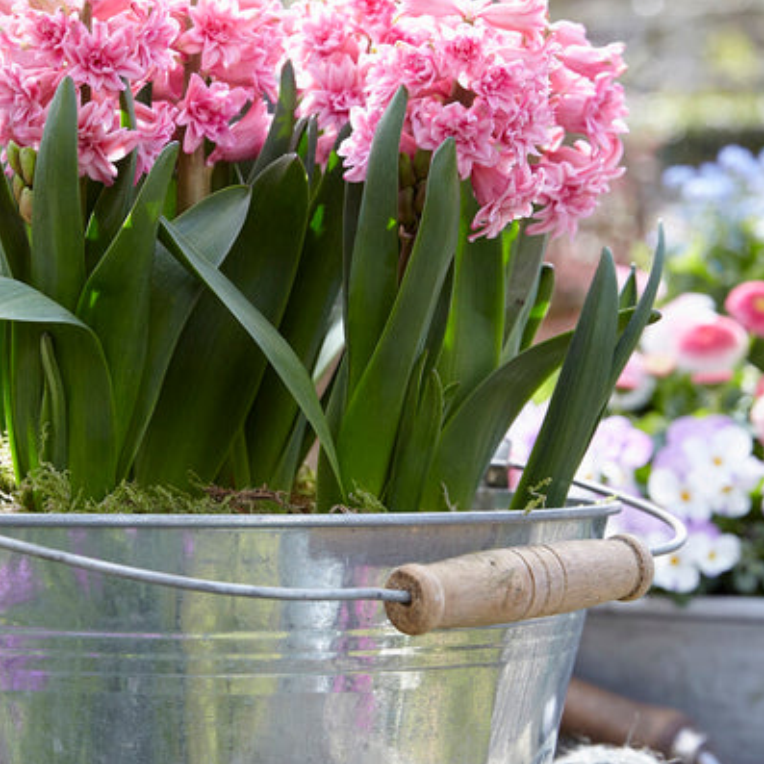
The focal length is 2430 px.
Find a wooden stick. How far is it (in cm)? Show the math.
Pixel: (518, 584)
Edge pixels: (387, 605), (653, 562)
Size in pixels = sqrt((653 - 387)^2 + (605 - 562)^2) = 269 px
Physical size ≈ 10.0 cm
Depth = focal length * physical size / size in pixels = 2430 * 10.0 / 269 = 90.3 cm
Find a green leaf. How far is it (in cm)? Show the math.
Pixel: (401, 337)
Edge pixels: (347, 495), (451, 141)
Size in pixels = sqrt((451 - 347)^2 + (495 - 141)^2) = 369 px
Physical size ≈ 14.4 cm
Depth = focal length * physical size / size in pixels = 2430 * 14.4 / 369 = 94.8 cm
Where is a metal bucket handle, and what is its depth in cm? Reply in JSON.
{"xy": [401, 595], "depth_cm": 87.8}
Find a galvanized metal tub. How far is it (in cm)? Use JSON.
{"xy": [181, 713], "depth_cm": 91.0}
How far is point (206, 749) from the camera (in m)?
0.910
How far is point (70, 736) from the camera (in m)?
0.914
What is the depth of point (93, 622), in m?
0.904
